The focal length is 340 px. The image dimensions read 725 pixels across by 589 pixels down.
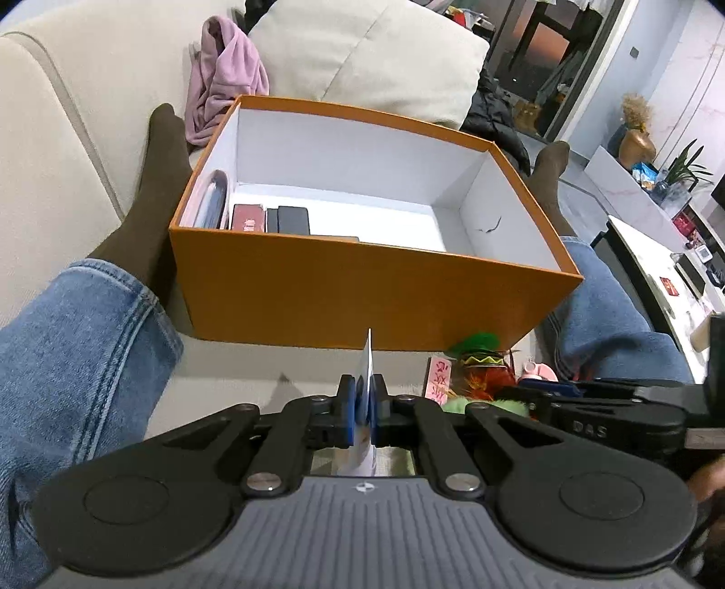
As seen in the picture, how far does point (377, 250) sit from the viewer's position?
0.189 meters

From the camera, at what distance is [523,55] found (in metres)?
2.644

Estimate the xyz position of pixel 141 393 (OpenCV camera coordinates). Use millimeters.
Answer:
(-144, 58, 178)

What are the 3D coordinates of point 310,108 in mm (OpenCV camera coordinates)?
(-54, -199, 302)

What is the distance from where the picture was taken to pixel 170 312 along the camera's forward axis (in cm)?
25.6

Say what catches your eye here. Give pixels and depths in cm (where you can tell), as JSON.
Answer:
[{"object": "white table", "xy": [657, 272]}, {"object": "pink cloth", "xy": [227, 77], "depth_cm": 37.3}, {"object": "open orange box", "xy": [363, 290], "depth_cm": 21.8}]

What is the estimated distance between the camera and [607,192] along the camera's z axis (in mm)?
2064

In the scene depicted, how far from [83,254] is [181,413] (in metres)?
0.189

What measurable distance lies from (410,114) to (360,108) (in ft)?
0.684

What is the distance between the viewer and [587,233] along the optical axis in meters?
1.600

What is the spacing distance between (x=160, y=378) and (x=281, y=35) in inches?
21.65

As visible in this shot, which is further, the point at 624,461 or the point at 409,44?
the point at 409,44

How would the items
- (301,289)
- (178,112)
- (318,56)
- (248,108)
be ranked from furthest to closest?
1. (318,56)
2. (178,112)
3. (248,108)
4. (301,289)

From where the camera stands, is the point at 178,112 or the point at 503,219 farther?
the point at 178,112

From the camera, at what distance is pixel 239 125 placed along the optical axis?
30.3 cm

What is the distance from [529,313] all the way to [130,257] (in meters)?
0.336

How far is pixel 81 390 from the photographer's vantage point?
0.130 meters

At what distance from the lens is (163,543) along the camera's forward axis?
3.6cm
